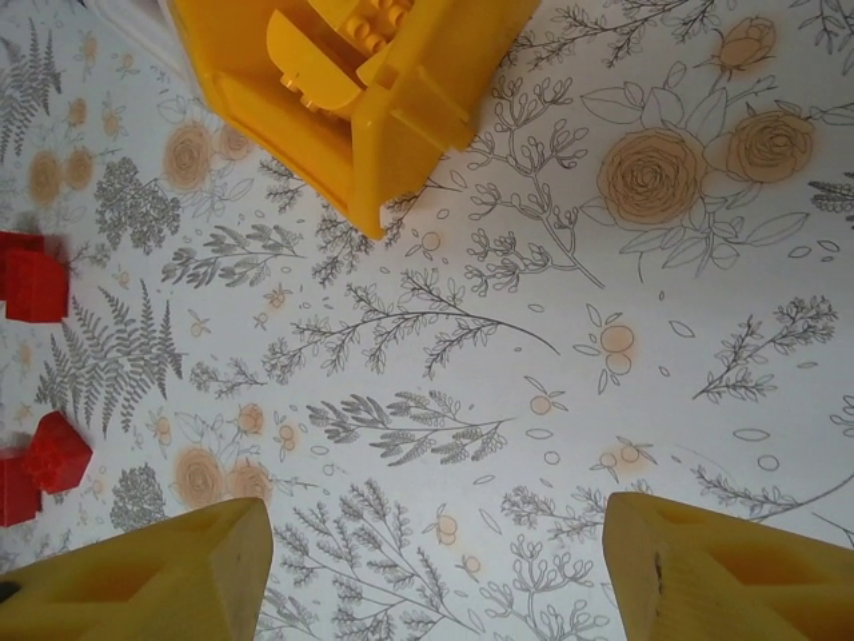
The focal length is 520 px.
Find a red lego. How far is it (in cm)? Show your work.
Location: (58, 457)
Edge pixels: (31, 442), (86, 467)
Apparent size = sqrt((86 - 31)**2 + (467 - 442)**2) = 60 px
Physical size ~ 3.8 cm
Depth = focal length * physical size / apparent size = 520 * 3.8 / 60 = 32.9 cm
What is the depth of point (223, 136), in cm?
30.1
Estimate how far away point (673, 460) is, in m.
0.202
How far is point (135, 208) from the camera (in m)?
0.333
